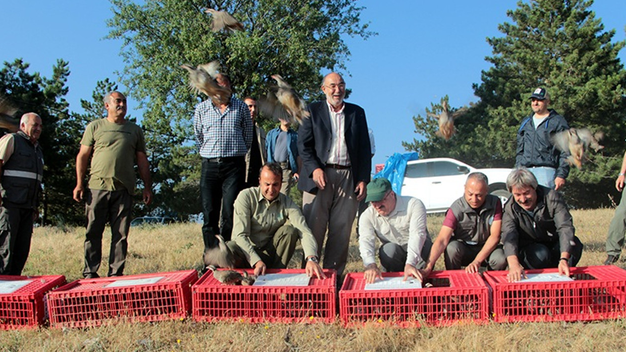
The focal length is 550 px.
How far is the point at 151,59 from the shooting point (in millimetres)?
23756

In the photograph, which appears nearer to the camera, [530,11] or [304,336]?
[304,336]

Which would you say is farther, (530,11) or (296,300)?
(530,11)

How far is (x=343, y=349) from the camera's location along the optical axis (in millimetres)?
3211

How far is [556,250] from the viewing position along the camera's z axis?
14.6 ft

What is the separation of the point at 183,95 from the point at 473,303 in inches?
782

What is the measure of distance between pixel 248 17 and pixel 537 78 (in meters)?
11.9

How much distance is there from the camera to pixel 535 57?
70.7ft

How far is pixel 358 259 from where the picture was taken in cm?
640

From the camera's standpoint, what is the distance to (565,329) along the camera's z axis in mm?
3427

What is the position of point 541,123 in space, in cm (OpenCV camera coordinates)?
(223, -52, 542)

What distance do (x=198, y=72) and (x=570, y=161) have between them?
3.65 meters

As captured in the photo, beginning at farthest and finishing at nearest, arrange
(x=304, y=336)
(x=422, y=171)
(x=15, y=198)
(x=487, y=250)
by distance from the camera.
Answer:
1. (x=422, y=171)
2. (x=15, y=198)
3. (x=487, y=250)
4. (x=304, y=336)

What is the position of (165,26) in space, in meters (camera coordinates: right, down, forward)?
(-6.14, -6.24, 23.10)

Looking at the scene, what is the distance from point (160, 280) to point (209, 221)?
5.18 feet

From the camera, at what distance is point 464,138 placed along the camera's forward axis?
2335 centimetres

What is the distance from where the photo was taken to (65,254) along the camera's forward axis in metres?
7.03

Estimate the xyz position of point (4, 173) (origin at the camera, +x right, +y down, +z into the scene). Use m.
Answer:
(-2.88, -0.03, 5.17)

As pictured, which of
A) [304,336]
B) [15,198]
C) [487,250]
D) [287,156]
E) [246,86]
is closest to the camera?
[304,336]

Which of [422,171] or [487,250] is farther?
[422,171]

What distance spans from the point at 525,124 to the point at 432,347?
10.6 feet

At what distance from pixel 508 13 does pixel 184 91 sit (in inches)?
554

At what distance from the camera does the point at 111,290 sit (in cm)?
372
